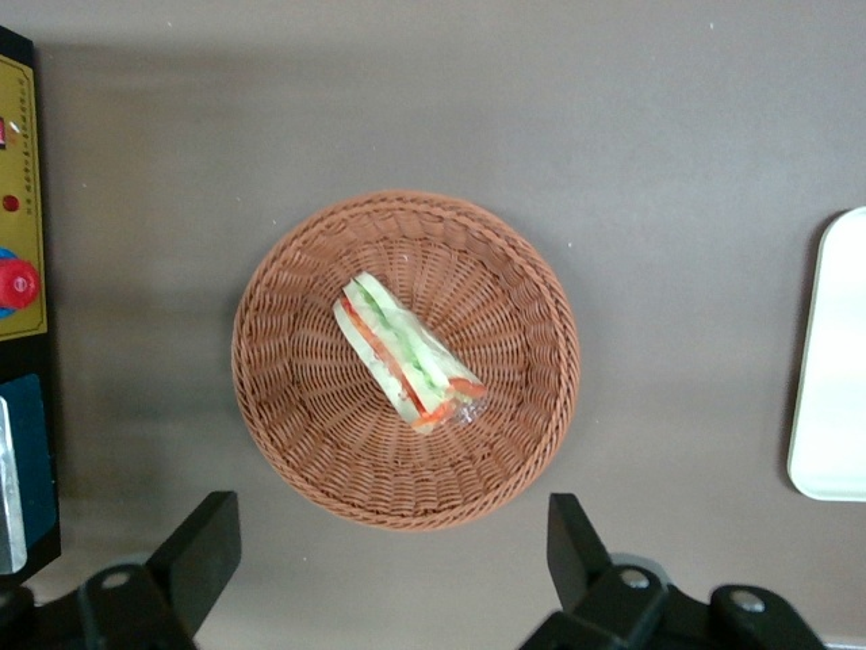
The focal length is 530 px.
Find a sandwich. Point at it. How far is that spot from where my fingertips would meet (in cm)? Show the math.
Where the fingertips would meet: pixel (397, 500), depth ≈ 16.3 cm
Sandwich: pixel (407, 355), depth ≈ 38.8 cm
Forward = object depth - fingertip depth = 38.8 - 16.3 = 22.5 cm
Right of the fingertips ≈ -0.9 cm
Down from the fingertips ≈ -3.5 cm
Total distance = sqrt(forward^2 + right^2 + down^2) = sqrt(22.5^2 + (-0.9)^2 + (-3.5)^2) = 22.8 cm
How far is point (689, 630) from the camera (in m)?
0.097
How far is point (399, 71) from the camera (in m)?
0.447
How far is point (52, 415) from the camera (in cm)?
51.3
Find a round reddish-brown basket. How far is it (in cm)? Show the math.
Position in the image: (298, 447)
Edges: (232, 360), (579, 360)
Apparent size = 579 - 232 = 347 px
Real size ≈ 29.4 cm
Depth = focal length * real size / apparent size = 530 * 29.4 / 347 = 44.9 cm
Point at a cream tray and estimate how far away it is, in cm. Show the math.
Position in the image: (832, 366)
Edges: (826, 229), (826, 500)
Apparent size = 500 - 229 = 271 px
Real size ≈ 24.9 cm
Depth = focal length * real size / apparent size = 530 * 24.9 / 271 = 48.7 cm
